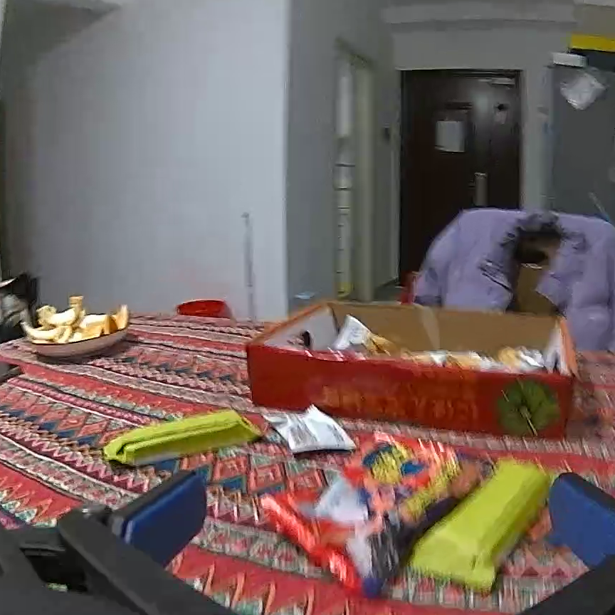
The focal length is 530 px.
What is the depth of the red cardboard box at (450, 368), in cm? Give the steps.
Real span ≈ 32.1 cm
Opposite edges: (247, 352), (575, 379)
Span in the image = √((575 - 247)² + (379 - 352)²) = 329 px
Depth = focal length · real span / span in the image = 530 · 32.1 / 329 = 51.7 cm
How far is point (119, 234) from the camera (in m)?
3.290
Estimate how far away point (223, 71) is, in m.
2.750
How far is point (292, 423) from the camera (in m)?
0.475
